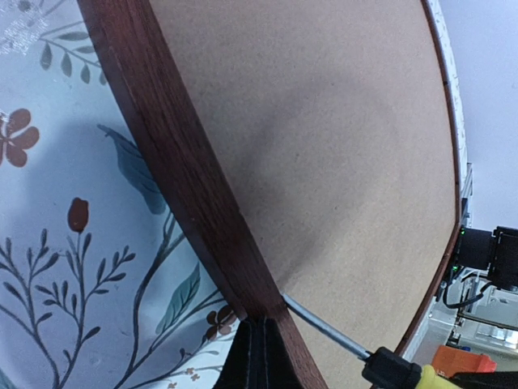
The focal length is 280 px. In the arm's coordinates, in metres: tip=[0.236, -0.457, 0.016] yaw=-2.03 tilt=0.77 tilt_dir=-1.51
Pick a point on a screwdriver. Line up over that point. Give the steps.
Screwdriver: pixel (385, 370)
Spot straight below the gripper: (235, 316)
Offset right in the image ~ 0.019 m
Offset up in the image ~ -0.006 m
Image right, in the arm's axes = (cos(yaw), sin(yaw)) = (cos(-2.03), sin(-2.03)) = (-0.443, -0.896)
Image up, in the arm's axes = (-sin(yaw), cos(yaw)) = (0.896, -0.443)
Move = offset right * image right + offset up * image up = 0.019 * (-0.443, -0.896) + (-0.006) * (0.896, -0.443) = (-0.014, -0.014) m
New position = tip + move = (0.236, -0.457) + (-0.014, -0.014) = (0.222, -0.471) m
Length of the move = sqrt((-0.014)**2 + (-0.014)**2) = 0.01980 m
Lined up before moving (within 0.02 m)? 0.01980 < 0.02, so yes
